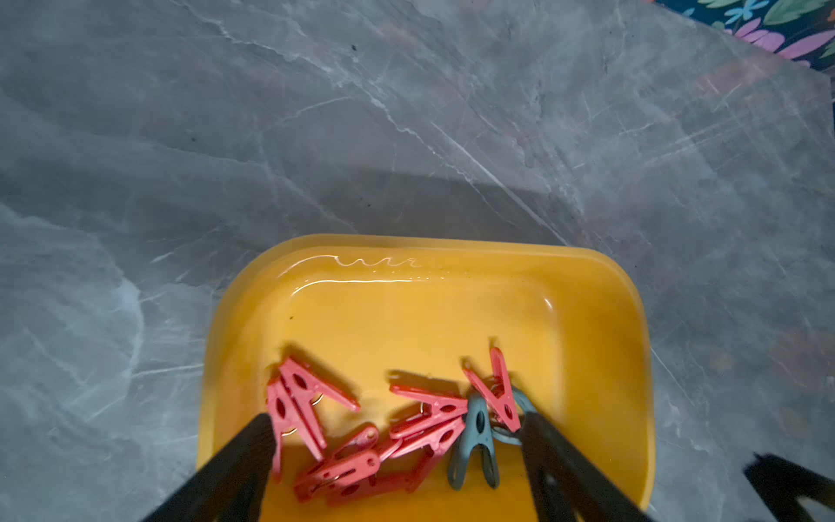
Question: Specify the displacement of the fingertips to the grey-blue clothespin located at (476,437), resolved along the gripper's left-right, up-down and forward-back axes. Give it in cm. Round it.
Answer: 5 centimetres right, 10 centimetres down, 6 centimetres forward.

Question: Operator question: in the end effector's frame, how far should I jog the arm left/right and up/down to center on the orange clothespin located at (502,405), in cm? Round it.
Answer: 7 centimetres right, 9 centimetres down.

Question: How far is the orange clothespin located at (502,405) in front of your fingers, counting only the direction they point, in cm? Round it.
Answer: 8 centimetres.

